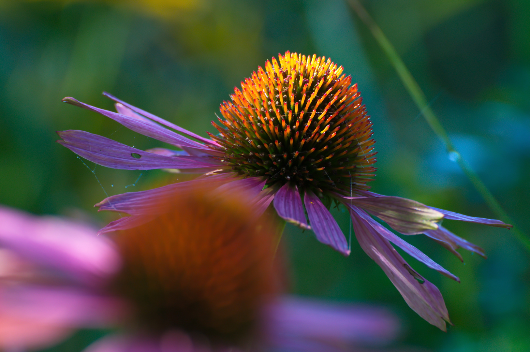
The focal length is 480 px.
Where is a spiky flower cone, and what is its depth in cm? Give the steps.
Pixel: (298, 126)
Opposite edges: (223, 102), (375, 153)
Span in pixels = √((375 − 223)² + (153 − 102)²) = 160 px
Real span ≈ 3.4 cm
Distance from the camera = focal length × real span / span in pixels = 480 × 3.4 / 160 = 10.2 cm
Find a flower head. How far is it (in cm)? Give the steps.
Pixel: (287, 169)
Opposite edges: (64, 99), (509, 227)
Span in pixels = √((509 − 64)² + (227 − 99)²) = 463 px
Real span ≈ 9.4 cm
Distance from the camera = focal length × real span / span in pixels = 480 × 9.4 / 463 = 9.7 cm
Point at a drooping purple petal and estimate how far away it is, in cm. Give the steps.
Pixel: (127, 154)
Opposite edges: (57, 141), (221, 165)
Span in pixels = √((221 − 57)² + (165 − 141)²) = 166 px
Real span ≈ 3.0 cm
Distance from the camera = focal length × real span / span in pixels = 480 × 3.0 / 166 = 8.7 cm
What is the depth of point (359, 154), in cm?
10.4
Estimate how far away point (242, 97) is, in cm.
10.8
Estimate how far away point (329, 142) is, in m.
0.10
